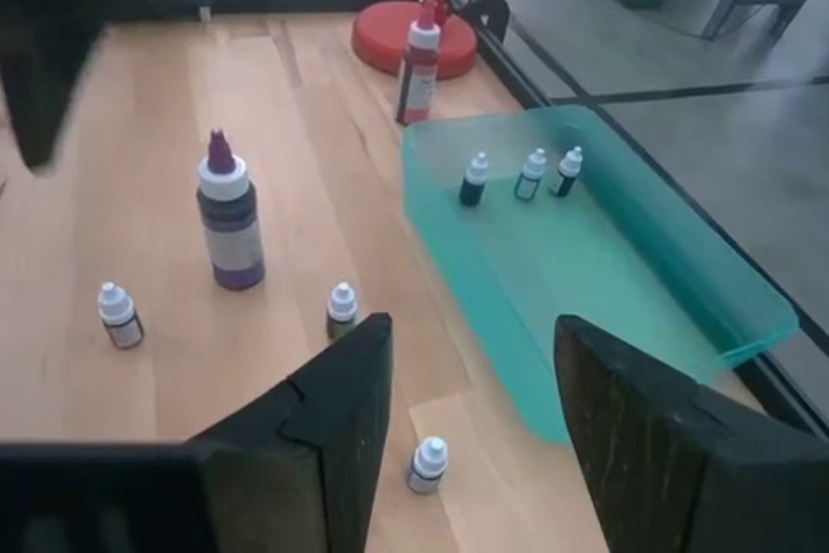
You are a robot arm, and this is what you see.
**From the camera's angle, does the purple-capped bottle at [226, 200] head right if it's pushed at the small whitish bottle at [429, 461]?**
yes

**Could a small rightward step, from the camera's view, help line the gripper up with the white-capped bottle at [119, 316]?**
no

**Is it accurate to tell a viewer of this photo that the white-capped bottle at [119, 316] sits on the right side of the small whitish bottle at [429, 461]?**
no

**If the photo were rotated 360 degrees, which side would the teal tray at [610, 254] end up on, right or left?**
right

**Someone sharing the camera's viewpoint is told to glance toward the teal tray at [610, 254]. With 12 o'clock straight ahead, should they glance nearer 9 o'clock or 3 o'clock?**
3 o'clock

